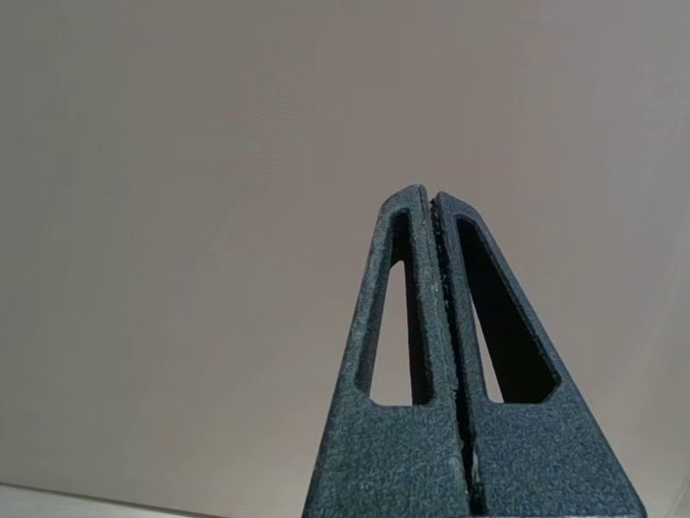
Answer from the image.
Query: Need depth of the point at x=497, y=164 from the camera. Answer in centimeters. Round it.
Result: 54 cm.
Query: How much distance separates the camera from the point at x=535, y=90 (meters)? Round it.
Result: 0.49 m.
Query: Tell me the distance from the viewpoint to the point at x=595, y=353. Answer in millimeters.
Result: 637 mm.
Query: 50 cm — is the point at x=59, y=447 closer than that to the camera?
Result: No.
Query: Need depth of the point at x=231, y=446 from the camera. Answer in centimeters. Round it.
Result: 81 cm.
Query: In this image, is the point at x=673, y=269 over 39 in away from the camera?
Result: No.
